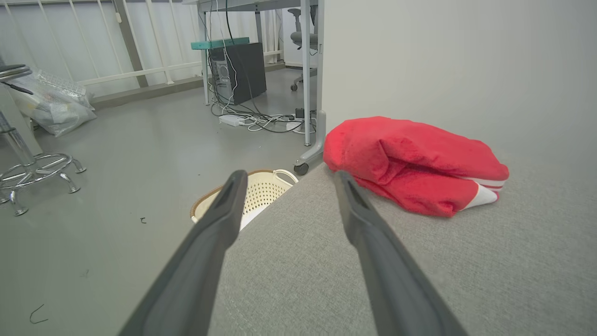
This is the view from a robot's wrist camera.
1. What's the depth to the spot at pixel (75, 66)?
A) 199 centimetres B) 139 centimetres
A)
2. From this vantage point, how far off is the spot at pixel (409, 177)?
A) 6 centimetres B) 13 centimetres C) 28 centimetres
C)
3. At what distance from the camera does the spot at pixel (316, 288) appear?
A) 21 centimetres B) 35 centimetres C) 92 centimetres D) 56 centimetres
A)
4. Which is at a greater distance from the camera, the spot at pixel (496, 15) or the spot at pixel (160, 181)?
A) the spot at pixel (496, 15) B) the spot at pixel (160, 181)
B)
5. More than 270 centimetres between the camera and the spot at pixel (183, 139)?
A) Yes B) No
B)
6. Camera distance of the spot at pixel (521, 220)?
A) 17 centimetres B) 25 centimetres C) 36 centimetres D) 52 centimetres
B)
